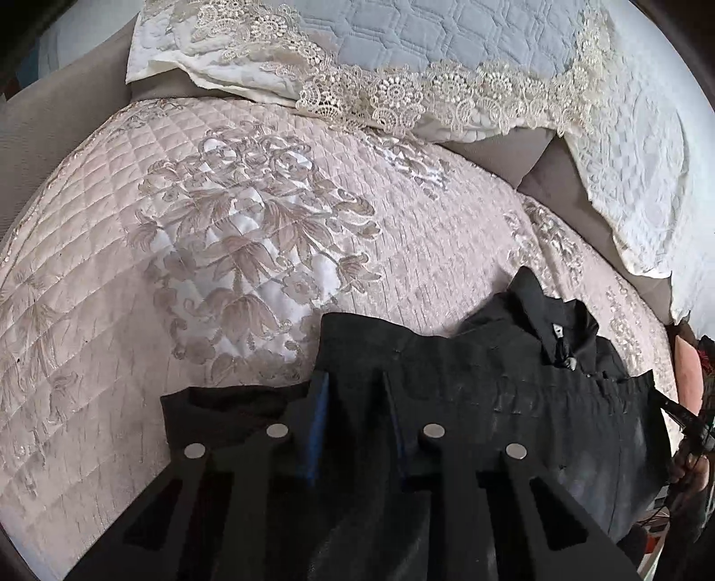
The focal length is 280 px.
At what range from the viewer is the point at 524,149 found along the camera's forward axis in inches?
12.84

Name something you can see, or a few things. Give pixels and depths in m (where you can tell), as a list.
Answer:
- black garment (514, 402): 0.151 m
- white lace-edged coverlet (635, 188)

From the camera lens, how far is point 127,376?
0.101 metres

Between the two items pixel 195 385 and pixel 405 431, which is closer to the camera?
pixel 405 431

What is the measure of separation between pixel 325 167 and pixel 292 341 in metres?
0.168

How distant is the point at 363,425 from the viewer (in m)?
0.113

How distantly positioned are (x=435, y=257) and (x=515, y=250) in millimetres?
142

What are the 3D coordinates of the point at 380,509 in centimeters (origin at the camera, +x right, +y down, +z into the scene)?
(1.2, 8.8, 9.4)

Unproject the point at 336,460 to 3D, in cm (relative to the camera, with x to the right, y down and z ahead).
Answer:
(-0.7, 6.6, 10.4)

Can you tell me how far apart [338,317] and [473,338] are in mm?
91

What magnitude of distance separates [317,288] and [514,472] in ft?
0.456

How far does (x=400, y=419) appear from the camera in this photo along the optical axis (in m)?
0.079

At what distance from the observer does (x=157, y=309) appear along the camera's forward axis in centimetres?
12.3

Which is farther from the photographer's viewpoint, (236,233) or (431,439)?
(236,233)

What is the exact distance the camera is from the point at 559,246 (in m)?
0.359

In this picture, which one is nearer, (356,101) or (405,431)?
(405,431)

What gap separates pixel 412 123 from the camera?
0.947 ft

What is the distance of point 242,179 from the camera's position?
0.618ft
